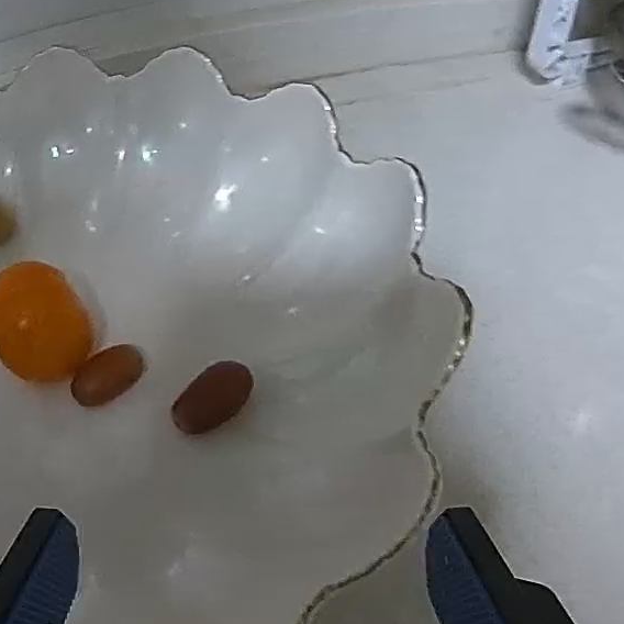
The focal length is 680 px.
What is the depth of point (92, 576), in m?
0.209
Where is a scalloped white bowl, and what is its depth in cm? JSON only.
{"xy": [214, 222], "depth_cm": 28.7}
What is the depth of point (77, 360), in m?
0.240
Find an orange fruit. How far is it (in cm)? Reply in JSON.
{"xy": [36, 326], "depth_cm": 22.8}
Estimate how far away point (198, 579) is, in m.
0.201
